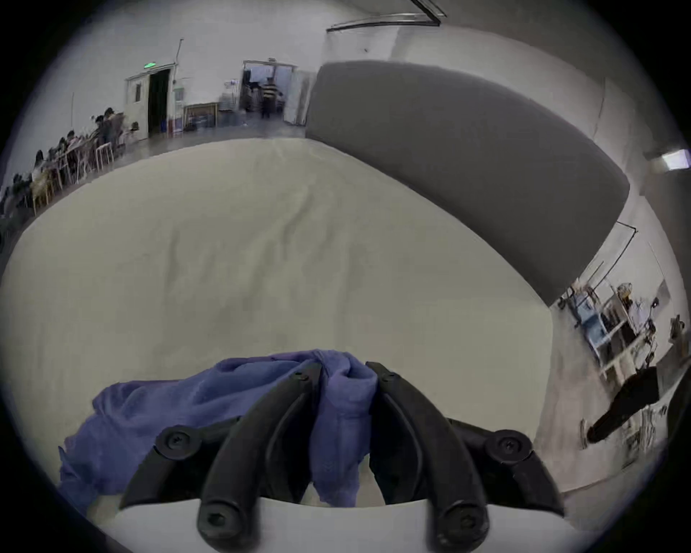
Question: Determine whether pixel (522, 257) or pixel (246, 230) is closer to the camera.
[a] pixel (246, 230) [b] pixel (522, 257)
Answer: [a]

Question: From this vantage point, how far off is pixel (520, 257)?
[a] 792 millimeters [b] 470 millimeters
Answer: [b]

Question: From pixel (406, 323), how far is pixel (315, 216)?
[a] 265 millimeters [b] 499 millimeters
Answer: [a]

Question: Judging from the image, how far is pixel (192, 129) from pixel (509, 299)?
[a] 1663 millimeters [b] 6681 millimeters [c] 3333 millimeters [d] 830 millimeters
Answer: [b]

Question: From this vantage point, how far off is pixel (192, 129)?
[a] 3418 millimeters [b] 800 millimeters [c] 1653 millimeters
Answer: [a]

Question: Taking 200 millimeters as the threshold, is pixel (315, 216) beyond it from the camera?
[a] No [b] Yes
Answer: [b]

